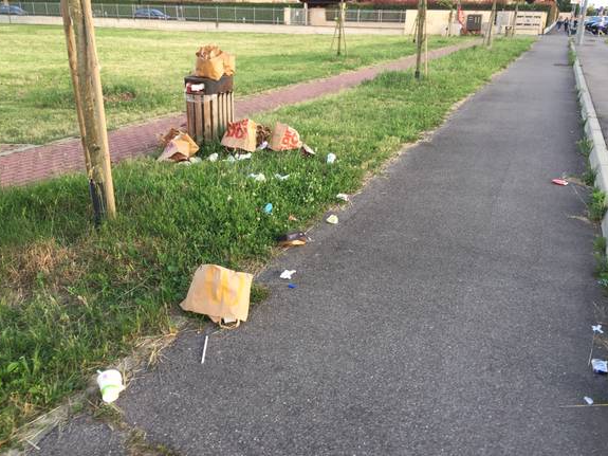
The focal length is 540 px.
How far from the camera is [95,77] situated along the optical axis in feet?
13.5

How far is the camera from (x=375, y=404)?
106 inches

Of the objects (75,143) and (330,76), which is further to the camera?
(330,76)

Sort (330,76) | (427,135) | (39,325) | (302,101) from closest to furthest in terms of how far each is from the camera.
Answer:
(39,325) → (427,135) → (302,101) → (330,76)

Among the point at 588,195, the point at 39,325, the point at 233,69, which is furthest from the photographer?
the point at 233,69

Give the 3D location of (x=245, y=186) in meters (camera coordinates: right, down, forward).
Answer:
(-0.57, -0.41, 5.35)

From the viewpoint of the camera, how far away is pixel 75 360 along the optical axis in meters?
2.91

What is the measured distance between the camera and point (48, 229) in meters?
4.33

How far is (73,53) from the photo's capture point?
404cm

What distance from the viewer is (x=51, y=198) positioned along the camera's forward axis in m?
4.90

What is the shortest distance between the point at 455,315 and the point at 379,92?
9.75 m

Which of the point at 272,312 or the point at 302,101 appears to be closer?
the point at 272,312

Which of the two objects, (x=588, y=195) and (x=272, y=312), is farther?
(x=588, y=195)

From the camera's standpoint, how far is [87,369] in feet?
9.47

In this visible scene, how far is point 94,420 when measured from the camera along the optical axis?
2.58 metres

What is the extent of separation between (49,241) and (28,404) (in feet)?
5.78

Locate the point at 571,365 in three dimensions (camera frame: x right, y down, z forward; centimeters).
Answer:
(149, 77, 303)

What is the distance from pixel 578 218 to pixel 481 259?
1605 mm

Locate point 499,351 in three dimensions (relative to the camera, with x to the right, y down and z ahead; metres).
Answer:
(1.13, 0.71, 3.14)

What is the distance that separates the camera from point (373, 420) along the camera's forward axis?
259cm

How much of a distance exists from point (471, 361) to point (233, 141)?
4658 millimetres

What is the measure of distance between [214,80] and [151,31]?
4275 centimetres

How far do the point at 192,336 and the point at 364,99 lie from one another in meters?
9.08
